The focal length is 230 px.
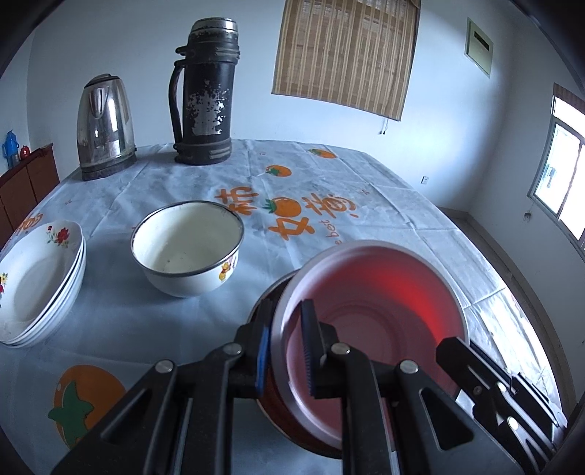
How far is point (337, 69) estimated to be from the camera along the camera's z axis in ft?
4.294

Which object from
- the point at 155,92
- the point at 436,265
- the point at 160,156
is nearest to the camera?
the point at 436,265

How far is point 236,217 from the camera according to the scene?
21.1 centimetres

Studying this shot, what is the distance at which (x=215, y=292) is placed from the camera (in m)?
0.197

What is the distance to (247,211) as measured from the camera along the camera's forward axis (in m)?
0.305

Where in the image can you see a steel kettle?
[104,128]

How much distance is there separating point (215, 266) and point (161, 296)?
74mm

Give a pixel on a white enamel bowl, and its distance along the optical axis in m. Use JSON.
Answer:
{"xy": [187, 249], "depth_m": 0.227}

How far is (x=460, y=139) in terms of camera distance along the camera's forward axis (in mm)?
1755

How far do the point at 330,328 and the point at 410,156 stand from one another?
2402mm

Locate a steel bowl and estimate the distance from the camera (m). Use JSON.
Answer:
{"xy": [271, 291], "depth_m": 0.136}

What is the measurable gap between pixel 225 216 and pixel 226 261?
0.064 m

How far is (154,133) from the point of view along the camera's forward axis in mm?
1370

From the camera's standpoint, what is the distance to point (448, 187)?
2195mm

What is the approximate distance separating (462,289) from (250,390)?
322 millimetres

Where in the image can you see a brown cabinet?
(26,183)

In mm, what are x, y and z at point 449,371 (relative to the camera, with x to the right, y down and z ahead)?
(88, 65, 83)

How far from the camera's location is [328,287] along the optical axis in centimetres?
13.6

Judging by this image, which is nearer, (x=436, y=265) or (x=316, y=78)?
(x=436, y=265)

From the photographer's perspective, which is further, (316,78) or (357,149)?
(357,149)

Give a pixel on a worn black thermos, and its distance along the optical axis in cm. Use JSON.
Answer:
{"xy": [205, 95], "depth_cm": 33.5}

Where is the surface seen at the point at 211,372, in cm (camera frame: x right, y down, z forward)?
(-2.5, 4.1, 6.5)

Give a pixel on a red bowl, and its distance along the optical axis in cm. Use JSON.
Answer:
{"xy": [384, 292], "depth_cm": 14.2}
